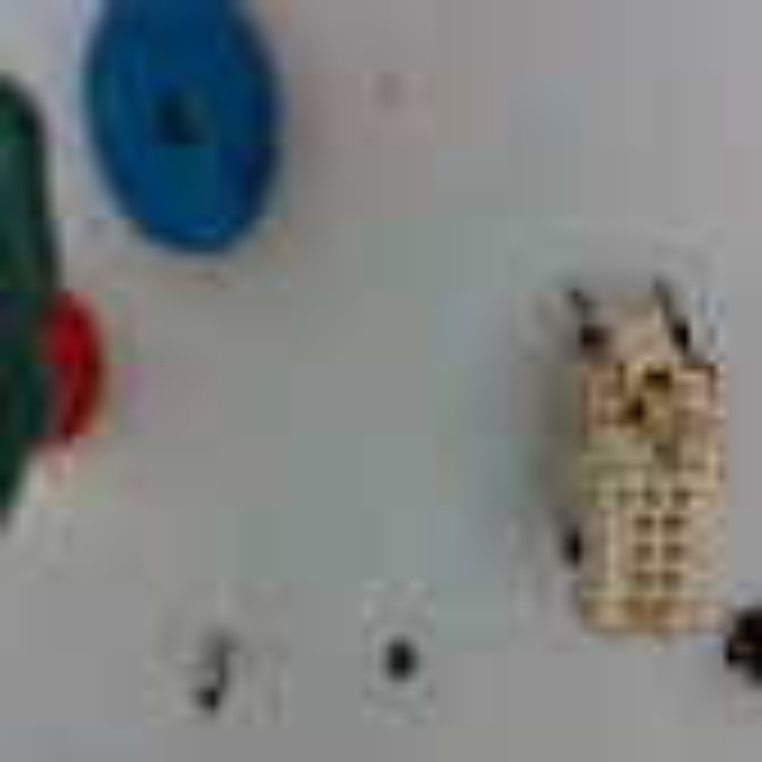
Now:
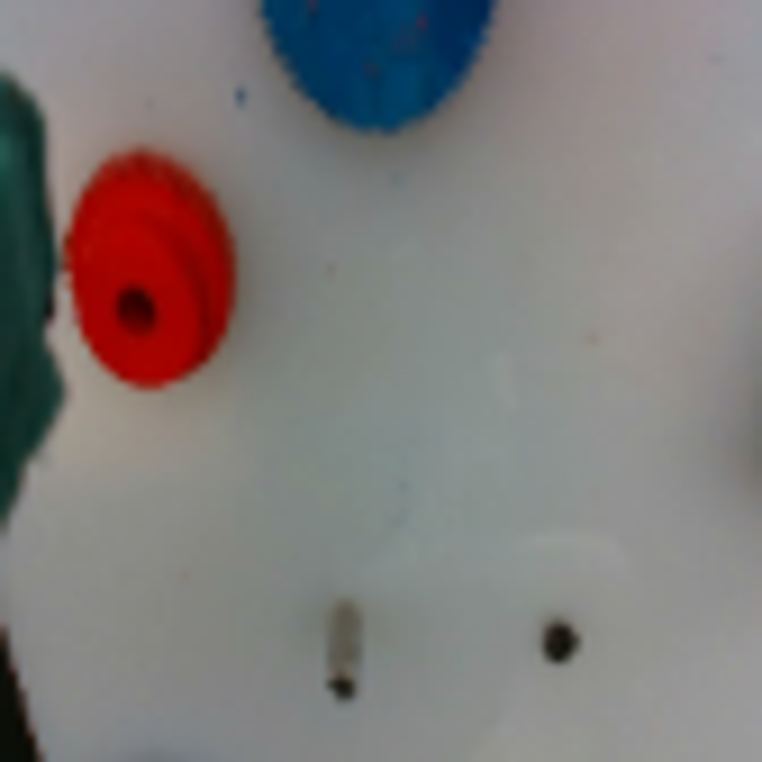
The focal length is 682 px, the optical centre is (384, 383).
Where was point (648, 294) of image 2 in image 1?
out of view
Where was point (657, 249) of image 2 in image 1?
out of view
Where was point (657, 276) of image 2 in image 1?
out of view
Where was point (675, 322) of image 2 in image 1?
out of view
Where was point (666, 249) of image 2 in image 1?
out of view
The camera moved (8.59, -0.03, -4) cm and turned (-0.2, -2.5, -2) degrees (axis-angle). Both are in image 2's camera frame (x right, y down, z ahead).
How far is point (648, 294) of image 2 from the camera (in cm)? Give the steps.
Match in image 1: out of view, so can't triangulate
Estimated depth ~ 25.0 cm
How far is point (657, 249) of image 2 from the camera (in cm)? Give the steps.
Match in image 1: out of view, so can't triangulate
Estimated depth ~ 24.4 cm
